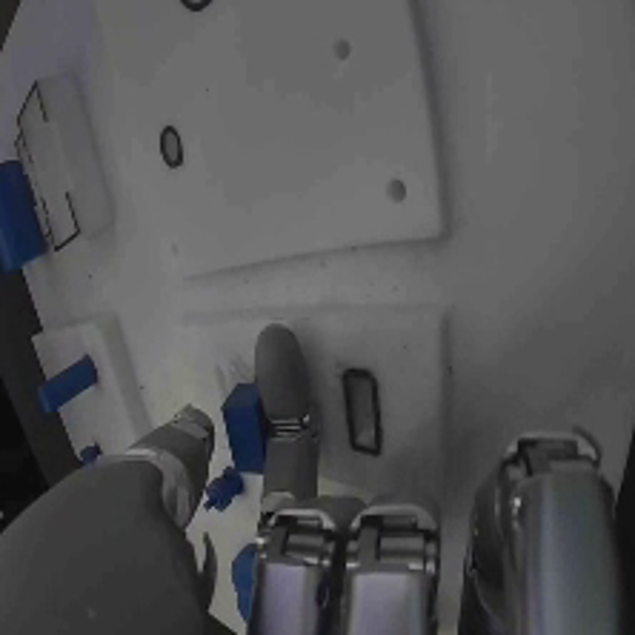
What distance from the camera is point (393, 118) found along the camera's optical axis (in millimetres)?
94

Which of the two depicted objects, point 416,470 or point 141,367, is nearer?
point 416,470

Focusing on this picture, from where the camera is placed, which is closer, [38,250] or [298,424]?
[298,424]

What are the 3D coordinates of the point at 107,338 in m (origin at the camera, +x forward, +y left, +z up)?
(0.210, 0.122, -0.005)

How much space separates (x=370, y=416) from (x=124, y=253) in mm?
144

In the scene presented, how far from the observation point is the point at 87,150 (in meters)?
0.173

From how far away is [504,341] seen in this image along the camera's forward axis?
10.1 cm

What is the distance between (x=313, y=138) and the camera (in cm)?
10.7

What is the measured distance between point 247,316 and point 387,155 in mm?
72

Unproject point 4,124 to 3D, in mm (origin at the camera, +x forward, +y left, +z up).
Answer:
(228, 219, 135)

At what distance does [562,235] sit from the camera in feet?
0.284

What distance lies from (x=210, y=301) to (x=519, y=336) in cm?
11.7

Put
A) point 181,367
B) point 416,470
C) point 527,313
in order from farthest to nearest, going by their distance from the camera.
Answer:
point 181,367 > point 416,470 > point 527,313

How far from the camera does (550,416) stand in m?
0.097

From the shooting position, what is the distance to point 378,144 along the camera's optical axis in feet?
0.320

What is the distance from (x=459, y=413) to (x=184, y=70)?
123 mm

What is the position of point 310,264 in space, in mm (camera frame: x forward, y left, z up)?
(130, 2, 14)

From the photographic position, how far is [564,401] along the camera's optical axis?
9.4cm

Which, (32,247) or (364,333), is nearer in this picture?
(364,333)

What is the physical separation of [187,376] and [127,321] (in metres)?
0.062

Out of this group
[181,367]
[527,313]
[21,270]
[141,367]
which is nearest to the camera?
[527,313]

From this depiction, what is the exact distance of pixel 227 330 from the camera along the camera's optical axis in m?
0.149

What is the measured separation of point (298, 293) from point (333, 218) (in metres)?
0.032
